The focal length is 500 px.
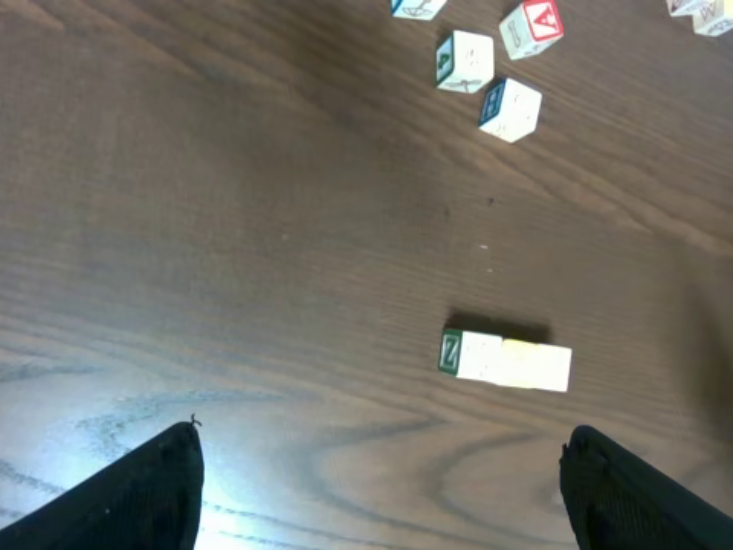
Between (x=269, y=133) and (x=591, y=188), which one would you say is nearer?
(x=269, y=133)

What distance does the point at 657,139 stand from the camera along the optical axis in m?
0.422

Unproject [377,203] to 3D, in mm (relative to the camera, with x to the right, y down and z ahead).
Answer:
(8, -48, 339)

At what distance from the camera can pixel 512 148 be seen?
0.376m

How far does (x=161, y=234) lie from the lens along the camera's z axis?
296mm

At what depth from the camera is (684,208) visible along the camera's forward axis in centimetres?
42.6

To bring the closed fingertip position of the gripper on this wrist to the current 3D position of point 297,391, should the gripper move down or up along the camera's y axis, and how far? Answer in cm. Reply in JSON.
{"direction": "down", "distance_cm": 4.0}

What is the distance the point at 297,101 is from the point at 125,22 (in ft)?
0.356

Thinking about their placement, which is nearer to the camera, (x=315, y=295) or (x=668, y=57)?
(x=315, y=295)

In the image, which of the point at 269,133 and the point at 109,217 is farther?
the point at 269,133

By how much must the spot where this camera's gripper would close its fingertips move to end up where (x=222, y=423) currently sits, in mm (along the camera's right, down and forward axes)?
(-89, 56, 206)

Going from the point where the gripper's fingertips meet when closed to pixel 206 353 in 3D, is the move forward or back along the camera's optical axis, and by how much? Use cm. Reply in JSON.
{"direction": "forward", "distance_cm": 20.5}

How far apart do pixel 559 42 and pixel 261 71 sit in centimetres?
24.3

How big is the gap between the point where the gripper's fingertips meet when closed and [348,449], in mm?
243

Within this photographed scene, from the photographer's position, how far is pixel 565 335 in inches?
14.95

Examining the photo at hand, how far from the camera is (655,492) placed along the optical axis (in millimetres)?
66

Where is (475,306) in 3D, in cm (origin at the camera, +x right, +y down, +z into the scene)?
(7.9, 2.3, 35.7)

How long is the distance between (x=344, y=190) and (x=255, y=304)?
3.73 inches

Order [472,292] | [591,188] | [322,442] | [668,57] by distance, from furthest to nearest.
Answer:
[668,57] > [591,188] > [472,292] > [322,442]

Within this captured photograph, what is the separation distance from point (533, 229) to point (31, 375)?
33.8 centimetres

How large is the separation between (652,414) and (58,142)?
0.470 m

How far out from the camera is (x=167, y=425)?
0.292m

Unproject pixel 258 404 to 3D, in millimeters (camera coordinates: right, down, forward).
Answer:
(-66, 80, 308)

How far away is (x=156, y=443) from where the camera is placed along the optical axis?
83 millimetres

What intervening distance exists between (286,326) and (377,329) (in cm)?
6.1

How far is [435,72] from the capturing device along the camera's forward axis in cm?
35.9

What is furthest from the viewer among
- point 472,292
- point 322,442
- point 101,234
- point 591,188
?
point 591,188
